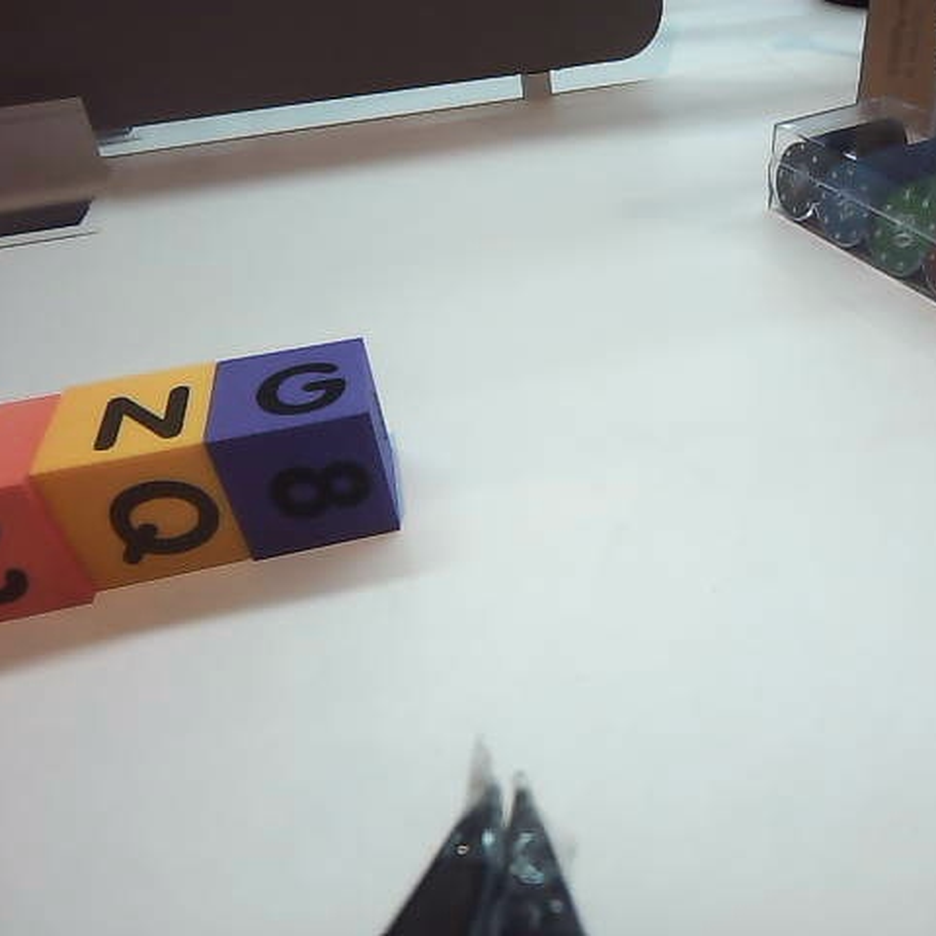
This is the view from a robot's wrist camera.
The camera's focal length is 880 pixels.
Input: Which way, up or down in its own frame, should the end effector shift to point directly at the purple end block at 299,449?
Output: Down.
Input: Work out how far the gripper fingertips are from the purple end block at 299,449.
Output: 21.0 cm.
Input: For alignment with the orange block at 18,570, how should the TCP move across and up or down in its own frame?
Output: Left by 17.5 cm, down by 9.4 cm.
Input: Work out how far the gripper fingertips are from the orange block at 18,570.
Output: 25.3 cm.
